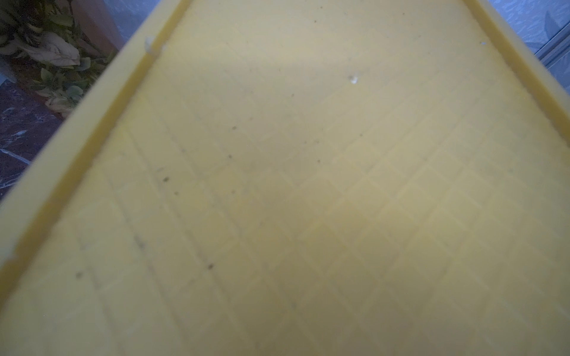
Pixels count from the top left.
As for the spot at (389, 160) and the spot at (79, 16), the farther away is the spot at (79, 16).
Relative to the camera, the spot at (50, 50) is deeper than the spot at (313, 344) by 0.200 m.
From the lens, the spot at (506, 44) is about 0.095 m away.
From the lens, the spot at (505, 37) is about 0.096 m away.
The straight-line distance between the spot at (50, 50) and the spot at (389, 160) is 0.387 m.
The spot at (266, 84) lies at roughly 0.073 m from the camera.
